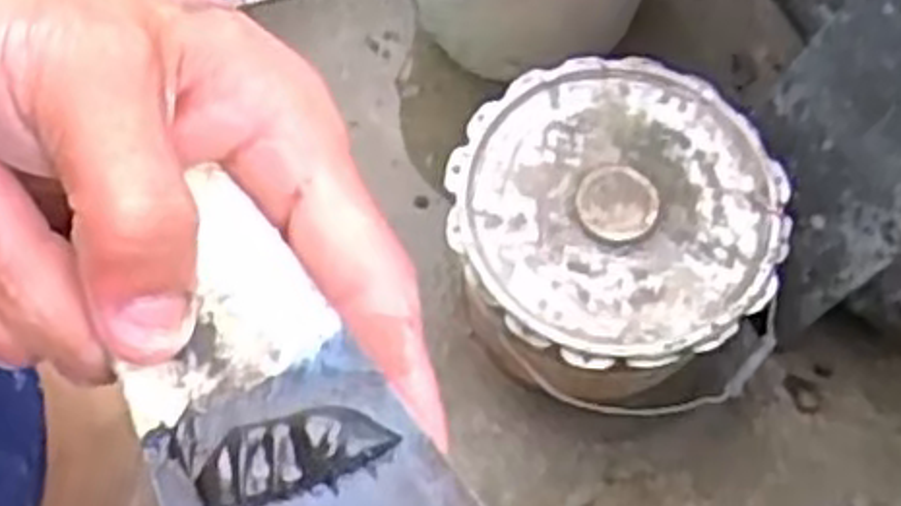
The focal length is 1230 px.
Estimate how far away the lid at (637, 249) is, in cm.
114.5
